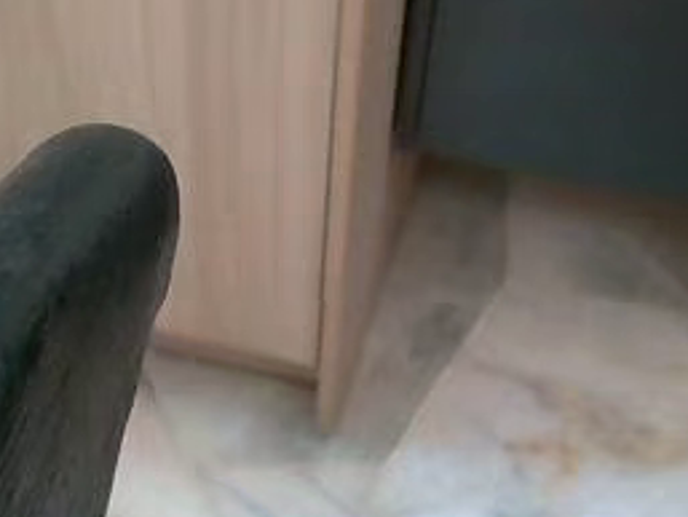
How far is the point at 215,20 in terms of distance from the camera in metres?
0.742

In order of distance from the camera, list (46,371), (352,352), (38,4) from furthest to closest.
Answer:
(352,352)
(38,4)
(46,371)

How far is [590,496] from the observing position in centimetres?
97.7

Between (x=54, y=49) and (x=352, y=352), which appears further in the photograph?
(x=352, y=352)

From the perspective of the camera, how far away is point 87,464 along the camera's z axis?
8.4 centimetres

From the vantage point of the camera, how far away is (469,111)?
36.68 inches

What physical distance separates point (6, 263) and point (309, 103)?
702mm

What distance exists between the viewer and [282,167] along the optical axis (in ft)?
2.675

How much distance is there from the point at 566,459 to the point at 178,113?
0.479 metres

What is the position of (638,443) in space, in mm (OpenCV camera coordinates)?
(277, 173, 1023)

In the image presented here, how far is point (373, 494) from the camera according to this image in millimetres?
971

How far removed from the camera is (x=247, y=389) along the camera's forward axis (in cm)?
104.6

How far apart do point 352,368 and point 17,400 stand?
0.969 m

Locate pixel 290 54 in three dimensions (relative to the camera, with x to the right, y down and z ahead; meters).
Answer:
(-0.037, -0.141, 0.746)

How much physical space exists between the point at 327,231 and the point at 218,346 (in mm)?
190

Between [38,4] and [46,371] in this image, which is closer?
[46,371]

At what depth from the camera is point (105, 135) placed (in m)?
0.101

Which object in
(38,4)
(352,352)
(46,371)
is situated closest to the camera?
(46,371)

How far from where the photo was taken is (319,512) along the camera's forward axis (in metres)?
0.956

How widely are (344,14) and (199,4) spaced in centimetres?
10.1

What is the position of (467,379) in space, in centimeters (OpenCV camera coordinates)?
(12.0, 11.6, 107.1)

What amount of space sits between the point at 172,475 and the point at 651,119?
1.682ft
